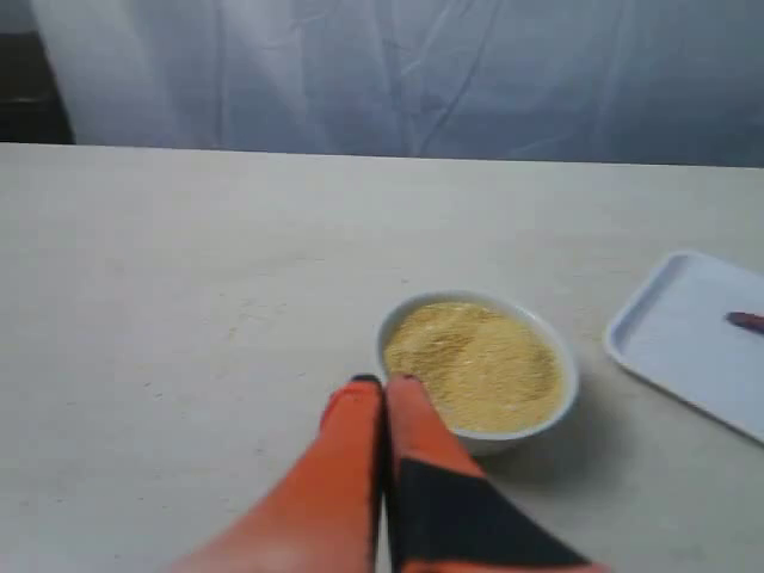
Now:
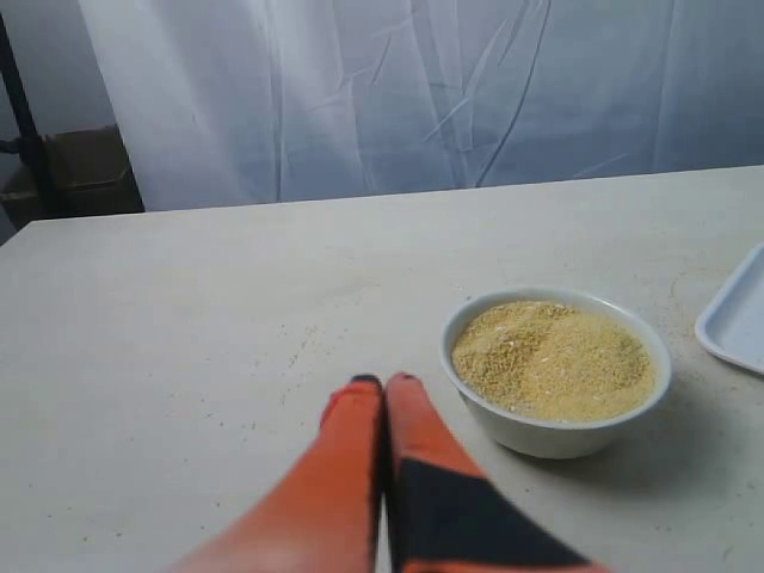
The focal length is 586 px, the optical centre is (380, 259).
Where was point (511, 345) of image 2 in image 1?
[439, 345]
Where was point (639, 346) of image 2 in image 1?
[551, 359]
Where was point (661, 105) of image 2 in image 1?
[605, 93]
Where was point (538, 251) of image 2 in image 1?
[473, 236]
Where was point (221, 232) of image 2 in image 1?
[155, 179]
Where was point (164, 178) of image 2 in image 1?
[93, 105]
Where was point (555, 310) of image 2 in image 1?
[481, 314]
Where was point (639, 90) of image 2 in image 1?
[586, 75]
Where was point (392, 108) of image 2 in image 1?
[344, 61]
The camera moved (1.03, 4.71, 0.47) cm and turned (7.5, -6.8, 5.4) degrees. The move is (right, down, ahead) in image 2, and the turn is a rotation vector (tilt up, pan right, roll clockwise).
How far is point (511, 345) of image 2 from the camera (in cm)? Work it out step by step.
Match in image 1: (439, 345)
Lens distortion: small
Without the rotation = (439, 345) rotated by (-7.5, 6.8, -5.4) degrees = (525, 418)
Shift in y = 418 - 345 = 73 px
Pixels from centre = 418 - 259 = 159 px
Depth = (focal length * move down - pixels from centre * move ahead) / shift = (586 * 4.71 - 159 * 0.47) / 73 = (2760.06 - 74.73) / 73 = 2685.33 / 73 = 36.8 cm
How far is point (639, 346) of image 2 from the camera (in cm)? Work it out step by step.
Match in image 1: (551, 359)
Lens distortion: small
Without the rotation = (551, 359) rotated by (-7.5, 6.8, -5.4) degrees = (650, 425)
Shift in y = 425 - 346 = 79 px
Pixels from centre = 425 - 259 = 166 px
Depth = (focal length * move down - pixels from centre * move ahead) / shift = (586 * 4.71 - 166 * 0.47) / 79 = (2760.06 - 78.02) / 79 = 2682.04 / 79 = 33.9 cm
